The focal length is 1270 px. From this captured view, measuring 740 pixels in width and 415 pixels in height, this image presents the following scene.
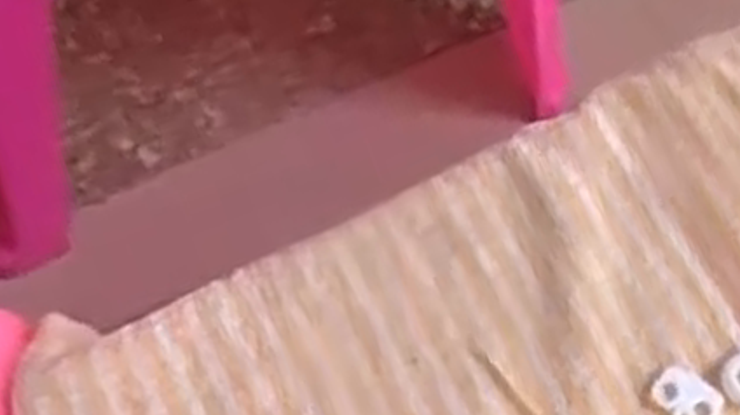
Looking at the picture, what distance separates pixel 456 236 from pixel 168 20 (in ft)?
2.172

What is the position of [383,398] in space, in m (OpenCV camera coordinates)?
(0.004, 0.050, 0.340)

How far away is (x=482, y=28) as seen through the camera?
39.12 inches

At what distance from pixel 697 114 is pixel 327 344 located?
126 millimetres

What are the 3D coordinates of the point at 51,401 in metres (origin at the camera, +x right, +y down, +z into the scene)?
(-0.083, 0.051, 0.356)

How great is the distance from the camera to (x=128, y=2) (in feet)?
3.239

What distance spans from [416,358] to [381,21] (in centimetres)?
68.1

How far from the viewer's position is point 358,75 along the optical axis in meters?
0.991

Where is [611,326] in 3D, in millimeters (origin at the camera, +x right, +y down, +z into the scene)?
(65, 33, 342)

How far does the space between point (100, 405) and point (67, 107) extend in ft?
2.235

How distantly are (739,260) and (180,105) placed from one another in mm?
684

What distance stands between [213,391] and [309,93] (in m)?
0.652

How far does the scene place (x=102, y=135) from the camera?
38.67 inches

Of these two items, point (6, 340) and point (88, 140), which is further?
point (88, 140)

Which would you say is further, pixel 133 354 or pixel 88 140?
pixel 88 140

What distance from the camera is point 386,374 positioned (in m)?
0.344

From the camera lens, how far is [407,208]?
1.205 feet

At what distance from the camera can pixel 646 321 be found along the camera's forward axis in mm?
342

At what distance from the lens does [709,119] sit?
0.366 metres

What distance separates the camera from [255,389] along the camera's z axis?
13.69 inches
